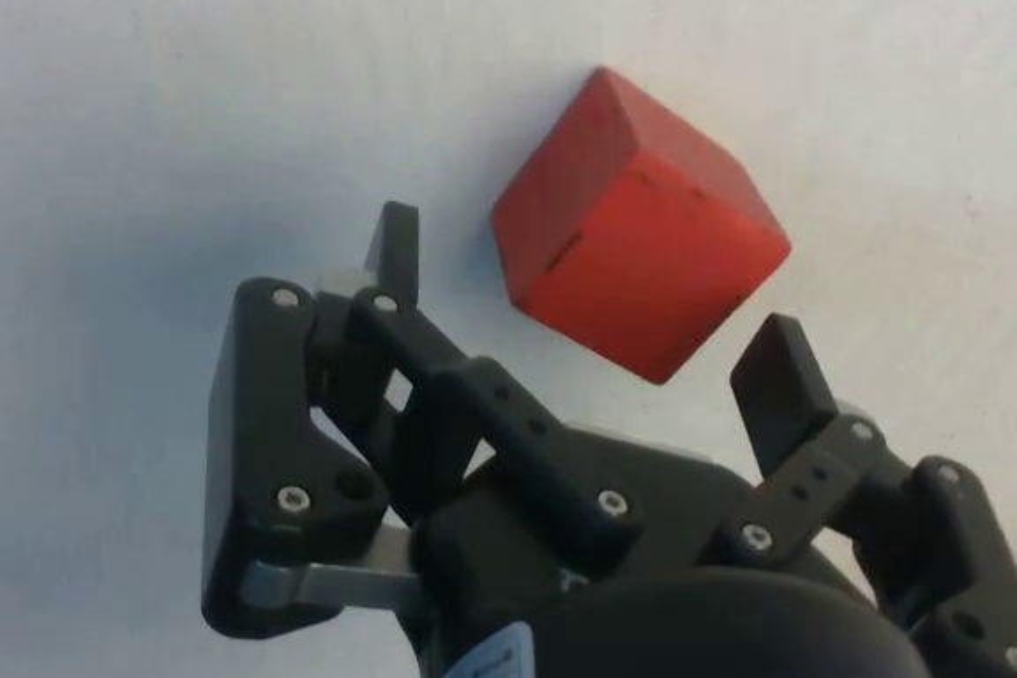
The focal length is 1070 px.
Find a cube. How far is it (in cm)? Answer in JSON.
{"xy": [638, 226], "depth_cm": 24.5}
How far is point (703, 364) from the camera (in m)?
0.337
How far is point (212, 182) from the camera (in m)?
0.286
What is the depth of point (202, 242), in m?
0.298
